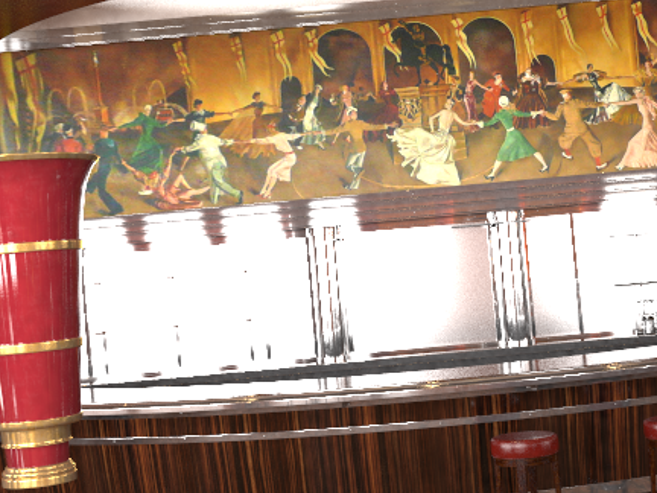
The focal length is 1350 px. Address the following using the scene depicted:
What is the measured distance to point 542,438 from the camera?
22.1 ft

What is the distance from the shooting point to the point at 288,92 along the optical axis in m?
10.4

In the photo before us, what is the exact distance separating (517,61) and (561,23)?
449 millimetres

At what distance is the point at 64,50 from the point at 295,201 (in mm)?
2125

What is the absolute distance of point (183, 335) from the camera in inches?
417

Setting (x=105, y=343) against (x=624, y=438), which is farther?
(x=105, y=343)

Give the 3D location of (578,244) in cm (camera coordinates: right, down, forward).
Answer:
(195, -2, 1044)

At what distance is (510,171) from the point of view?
10.3m

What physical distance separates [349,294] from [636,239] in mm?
2282

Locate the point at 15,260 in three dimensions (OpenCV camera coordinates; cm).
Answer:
(-70, 3, 308)

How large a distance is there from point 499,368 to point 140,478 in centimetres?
217

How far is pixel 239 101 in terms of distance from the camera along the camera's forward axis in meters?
10.4

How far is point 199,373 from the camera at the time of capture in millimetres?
10247

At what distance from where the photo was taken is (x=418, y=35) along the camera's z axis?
10.3 meters

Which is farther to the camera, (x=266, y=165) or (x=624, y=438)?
(x=266, y=165)

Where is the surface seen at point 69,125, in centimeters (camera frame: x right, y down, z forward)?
(-198, -93, 1045)

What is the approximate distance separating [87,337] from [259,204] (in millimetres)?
1713

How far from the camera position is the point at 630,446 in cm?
746

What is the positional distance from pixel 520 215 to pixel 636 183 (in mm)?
913

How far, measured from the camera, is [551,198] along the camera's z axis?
1023cm

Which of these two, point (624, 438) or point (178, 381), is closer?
point (624, 438)
